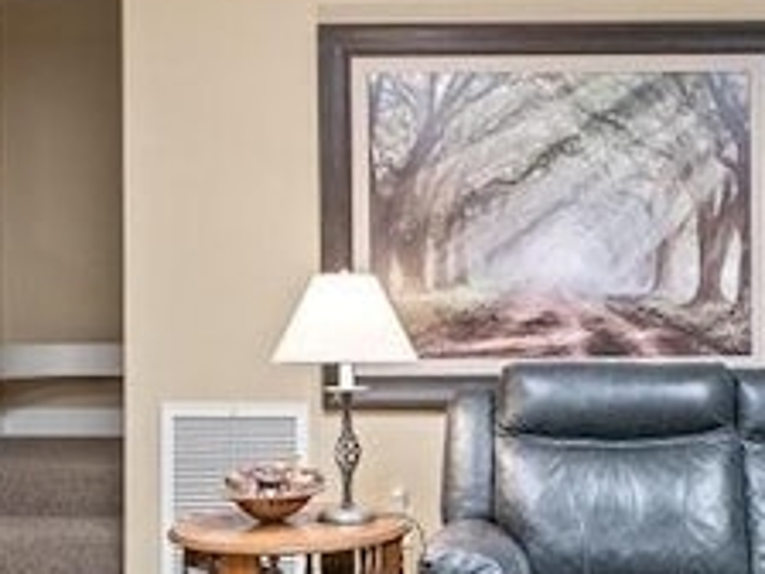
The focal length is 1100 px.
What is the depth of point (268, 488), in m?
2.953
